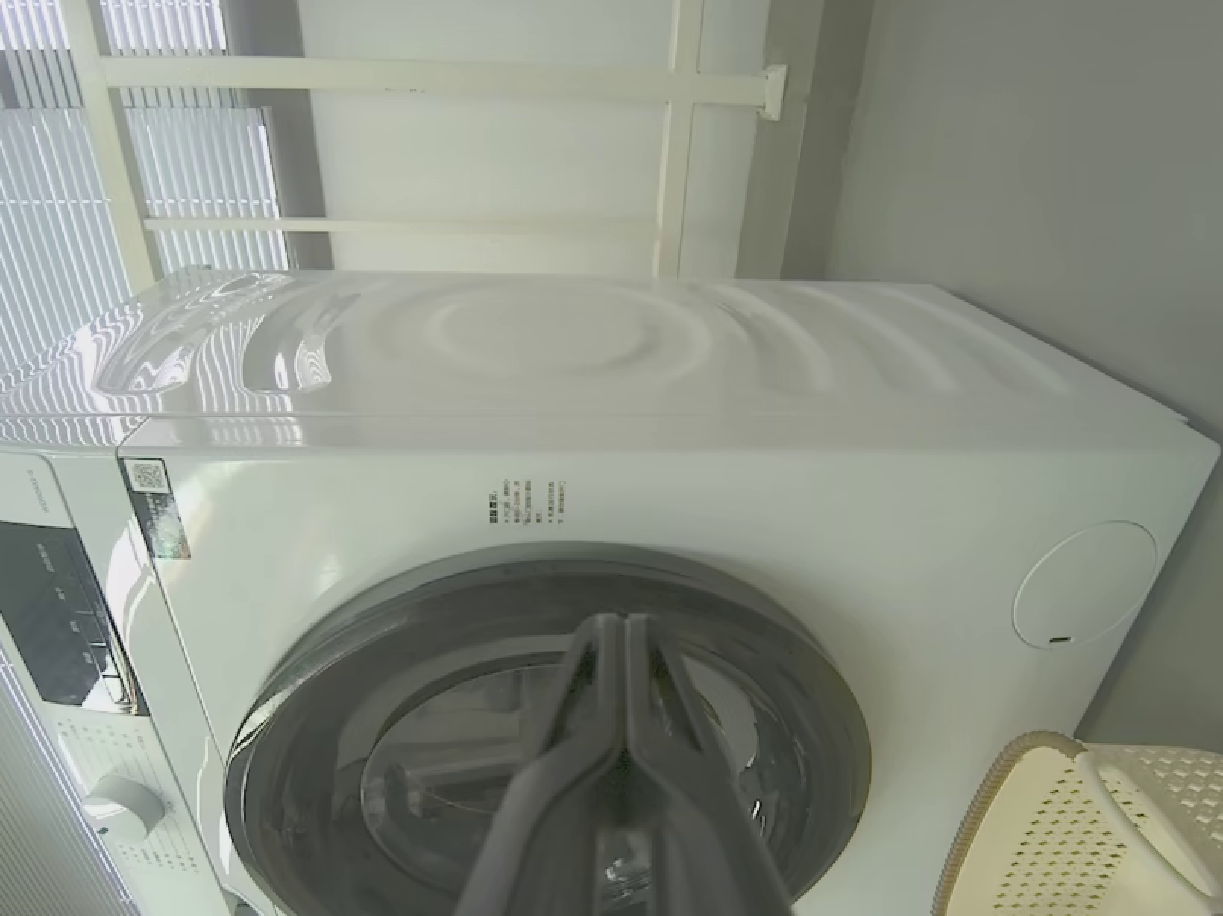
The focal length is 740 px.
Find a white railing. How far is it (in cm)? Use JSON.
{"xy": [674, 87], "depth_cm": 103.7}
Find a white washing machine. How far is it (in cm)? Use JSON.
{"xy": [304, 499], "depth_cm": 42.6}
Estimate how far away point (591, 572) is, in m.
0.441
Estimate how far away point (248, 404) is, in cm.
45.1
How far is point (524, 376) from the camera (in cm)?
51.5
